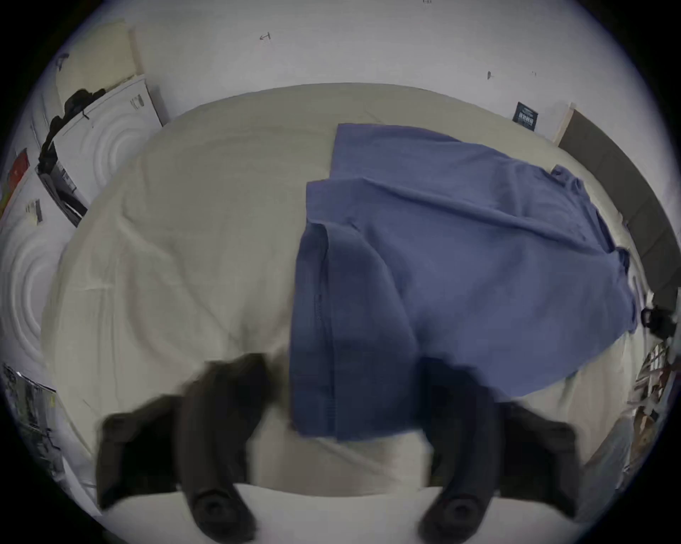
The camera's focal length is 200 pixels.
The estimated depth of point (356, 171) from the camera is eighteen centimetres.
The depth at point (379, 200) is eighteen centimetres.
Of point (327, 192) and point (243, 278), nearest the camera position is point (243, 278).
In camera coordinates, point (410, 243) has a depth of seventeen centimetres.
